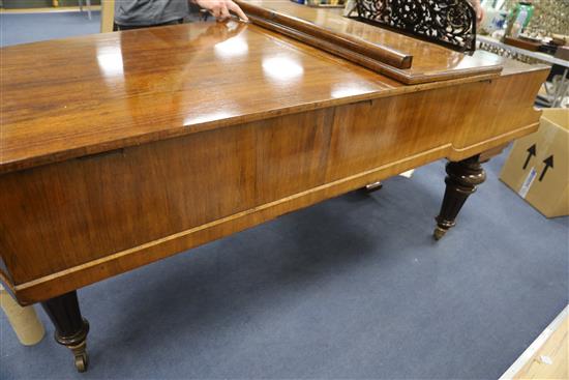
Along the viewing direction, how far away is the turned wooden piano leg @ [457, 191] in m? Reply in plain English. The turned wooden piano leg @ [457, 191] appears at a camera distance of 3.09 meters.
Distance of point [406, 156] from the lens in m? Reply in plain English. The distance between the lens and point [406, 156] is 2.36 meters.
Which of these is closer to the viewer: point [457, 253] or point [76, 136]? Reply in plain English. Of point [457, 253] and point [76, 136], the camera is closer to point [76, 136].
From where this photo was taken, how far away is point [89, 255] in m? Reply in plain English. Along the camera's viewing axis, point [89, 255] is 1.79 meters out.
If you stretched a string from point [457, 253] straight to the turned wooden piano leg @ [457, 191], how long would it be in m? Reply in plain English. The distance from point [457, 253] to the turned wooden piano leg @ [457, 191] is 0.50 meters.
